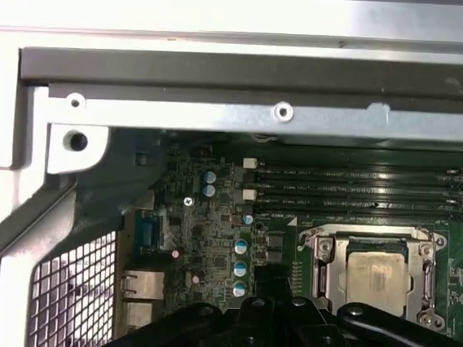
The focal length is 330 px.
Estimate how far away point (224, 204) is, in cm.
22.4
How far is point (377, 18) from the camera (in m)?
0.25
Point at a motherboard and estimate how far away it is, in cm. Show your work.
Location: (400, 232)
Edges: (322, 302), (331, 148)
Size in the image = sqrt((331 - 322)^2 + (302 - 148)^2) = 154 px
Real size ≈ 10.6 cm
Depth = focal length * real size / size in the image = 330 * 10.6 / 154 = 22.7 cm
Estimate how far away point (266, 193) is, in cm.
22.1
